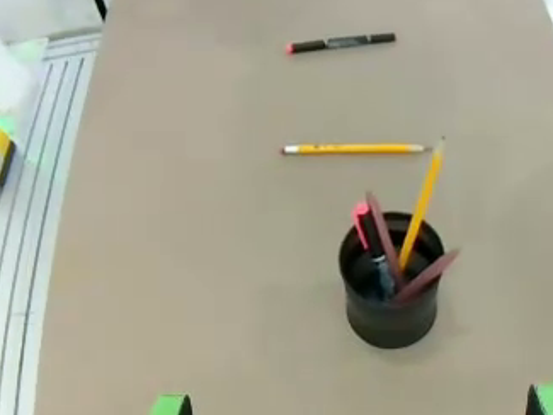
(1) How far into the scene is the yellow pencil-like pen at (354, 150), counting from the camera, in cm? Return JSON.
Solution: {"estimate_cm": 64.6}
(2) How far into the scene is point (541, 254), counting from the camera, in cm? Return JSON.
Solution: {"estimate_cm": 54.9}
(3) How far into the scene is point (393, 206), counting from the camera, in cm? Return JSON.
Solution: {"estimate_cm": 60.7}
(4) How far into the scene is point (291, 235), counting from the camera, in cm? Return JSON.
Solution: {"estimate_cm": 60.8}
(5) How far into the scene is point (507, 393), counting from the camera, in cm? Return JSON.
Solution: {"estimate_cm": 48.7}
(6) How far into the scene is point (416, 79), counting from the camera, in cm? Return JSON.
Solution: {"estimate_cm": 69.2}
